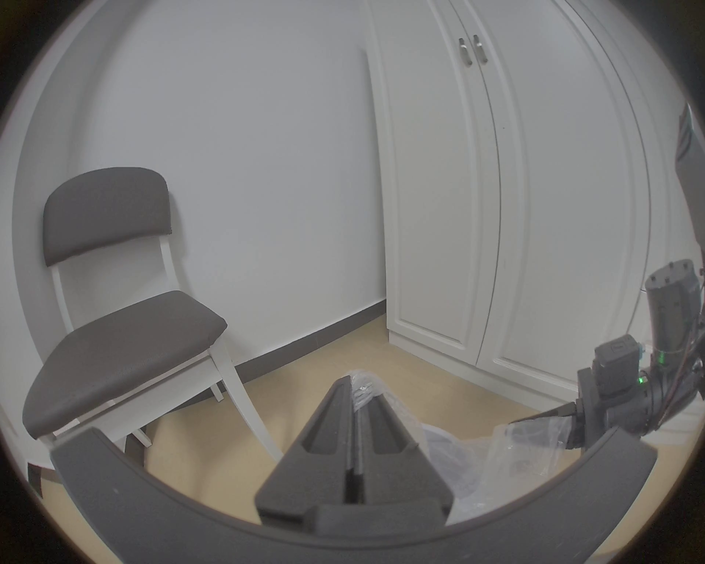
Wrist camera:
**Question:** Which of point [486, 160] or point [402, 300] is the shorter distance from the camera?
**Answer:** Point [486, 160]

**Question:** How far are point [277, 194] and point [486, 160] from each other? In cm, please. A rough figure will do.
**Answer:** 65 cm

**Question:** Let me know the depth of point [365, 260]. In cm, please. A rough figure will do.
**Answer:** 96 cm

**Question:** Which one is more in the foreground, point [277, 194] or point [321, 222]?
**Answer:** Point [277, 194]

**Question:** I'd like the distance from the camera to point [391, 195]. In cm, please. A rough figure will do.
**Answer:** 63 cm

